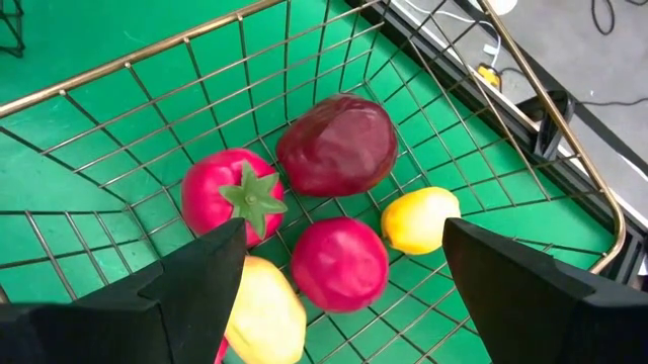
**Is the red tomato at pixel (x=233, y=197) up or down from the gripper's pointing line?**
Down.

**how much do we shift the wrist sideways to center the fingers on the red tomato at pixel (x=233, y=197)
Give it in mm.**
65 millimetres to the left.

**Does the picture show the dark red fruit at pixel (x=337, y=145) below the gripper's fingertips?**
No.

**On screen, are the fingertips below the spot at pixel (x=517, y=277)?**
No.

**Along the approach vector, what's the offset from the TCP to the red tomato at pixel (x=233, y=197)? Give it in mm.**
90 millimetres.

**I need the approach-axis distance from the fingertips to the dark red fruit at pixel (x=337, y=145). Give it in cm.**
12.0 centimetres.

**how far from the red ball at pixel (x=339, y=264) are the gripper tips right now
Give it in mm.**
116 millimetres.

